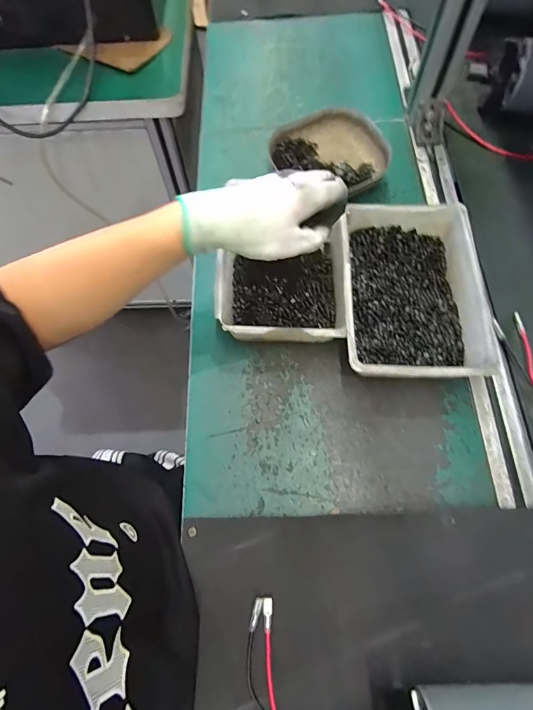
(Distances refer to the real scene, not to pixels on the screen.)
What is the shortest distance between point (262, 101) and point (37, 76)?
34.2 centimetres

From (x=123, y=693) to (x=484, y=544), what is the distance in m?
0.308

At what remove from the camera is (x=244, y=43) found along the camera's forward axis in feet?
2.113

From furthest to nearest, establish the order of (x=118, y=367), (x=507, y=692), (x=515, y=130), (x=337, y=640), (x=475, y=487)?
(x=118, y=367)
(x=515, y=130)
(x=475, y=487)
(x=337, y=640)
(x=507, y=692)

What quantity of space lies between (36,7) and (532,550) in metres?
0.935

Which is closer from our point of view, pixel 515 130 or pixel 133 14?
pixel 515 130

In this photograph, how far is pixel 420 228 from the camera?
46.5 cm

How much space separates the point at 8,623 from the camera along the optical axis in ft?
0.651

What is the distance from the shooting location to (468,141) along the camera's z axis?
0.537 metres

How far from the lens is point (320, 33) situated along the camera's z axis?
64.5 cm

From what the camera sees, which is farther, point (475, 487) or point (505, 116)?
point (505, 116)

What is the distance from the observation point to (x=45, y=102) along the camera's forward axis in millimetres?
587

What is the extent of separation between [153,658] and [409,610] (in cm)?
20.9

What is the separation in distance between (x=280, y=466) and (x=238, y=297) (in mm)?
190

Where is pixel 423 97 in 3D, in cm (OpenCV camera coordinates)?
(20.7, -33.9, 51.7)

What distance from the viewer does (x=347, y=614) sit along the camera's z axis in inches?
13.46

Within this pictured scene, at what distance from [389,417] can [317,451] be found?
0.273ft

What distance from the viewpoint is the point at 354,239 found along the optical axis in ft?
1.513

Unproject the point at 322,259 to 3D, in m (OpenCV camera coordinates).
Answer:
(0.067, -0.115, 0.476)

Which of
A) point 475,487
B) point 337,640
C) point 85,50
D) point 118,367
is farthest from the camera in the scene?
point 118,367

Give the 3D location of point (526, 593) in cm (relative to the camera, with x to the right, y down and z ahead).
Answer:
(22.3, 20.5, 33.8)

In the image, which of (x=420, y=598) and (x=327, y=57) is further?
(x=327, y=57)

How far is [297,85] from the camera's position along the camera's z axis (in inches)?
24.17
